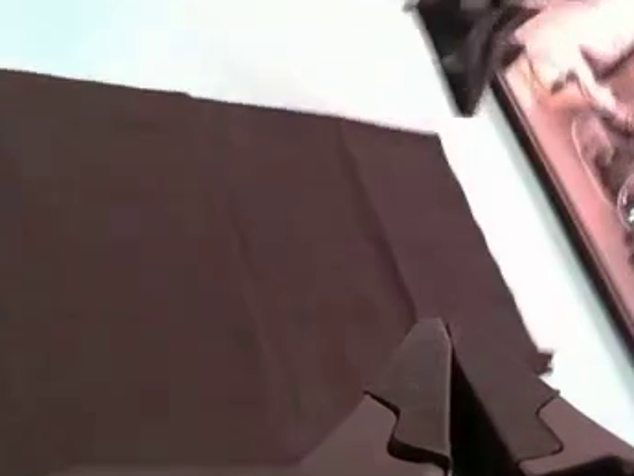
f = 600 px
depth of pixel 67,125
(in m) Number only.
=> 0.335
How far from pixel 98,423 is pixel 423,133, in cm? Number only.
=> 39.1
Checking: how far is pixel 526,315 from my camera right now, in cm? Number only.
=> 47.5
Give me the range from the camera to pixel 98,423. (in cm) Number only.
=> 25.5
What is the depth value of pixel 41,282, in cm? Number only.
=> 27.8
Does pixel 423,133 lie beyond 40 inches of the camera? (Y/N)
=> N.
